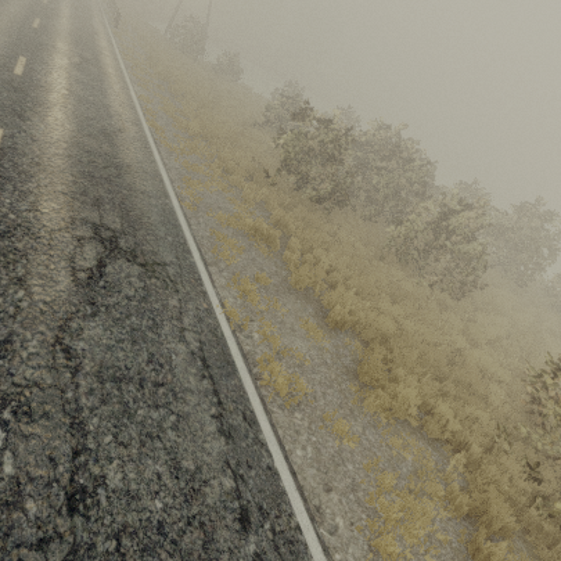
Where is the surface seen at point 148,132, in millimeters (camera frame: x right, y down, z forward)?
(-3978, -4509, 12723)

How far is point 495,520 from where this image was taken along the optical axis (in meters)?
6.47

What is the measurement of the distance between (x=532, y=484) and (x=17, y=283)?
8.49 meters

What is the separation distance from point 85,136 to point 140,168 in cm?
149

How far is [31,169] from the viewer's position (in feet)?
24.7

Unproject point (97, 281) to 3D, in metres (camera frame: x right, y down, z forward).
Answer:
(-2.55, -0.01, 6.14)

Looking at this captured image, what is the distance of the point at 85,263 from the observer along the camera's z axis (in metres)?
6.30

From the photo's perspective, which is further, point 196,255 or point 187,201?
point 187,201

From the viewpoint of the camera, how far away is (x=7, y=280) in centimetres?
529

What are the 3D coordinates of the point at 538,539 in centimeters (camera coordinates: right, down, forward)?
(379, 373, 737)

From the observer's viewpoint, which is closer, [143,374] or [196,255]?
[143,374]

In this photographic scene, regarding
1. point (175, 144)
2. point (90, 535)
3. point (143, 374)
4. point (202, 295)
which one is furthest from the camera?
point (175, 144)

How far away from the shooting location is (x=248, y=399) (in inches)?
237

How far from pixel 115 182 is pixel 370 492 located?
708 centimetres

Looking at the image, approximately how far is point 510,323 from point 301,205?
775 centimetres

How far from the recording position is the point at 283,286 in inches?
372

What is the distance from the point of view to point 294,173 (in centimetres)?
1481

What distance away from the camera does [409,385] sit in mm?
8260

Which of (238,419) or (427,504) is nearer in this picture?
(238,419)

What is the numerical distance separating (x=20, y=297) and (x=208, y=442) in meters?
2.77

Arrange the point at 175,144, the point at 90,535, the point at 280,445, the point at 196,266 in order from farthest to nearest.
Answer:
the point at 175,144 → the point at 196,266 → the point at 280,445 → the point at 90,535

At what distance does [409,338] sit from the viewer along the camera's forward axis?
9383 millimetres

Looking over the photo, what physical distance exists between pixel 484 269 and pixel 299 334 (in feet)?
26.0
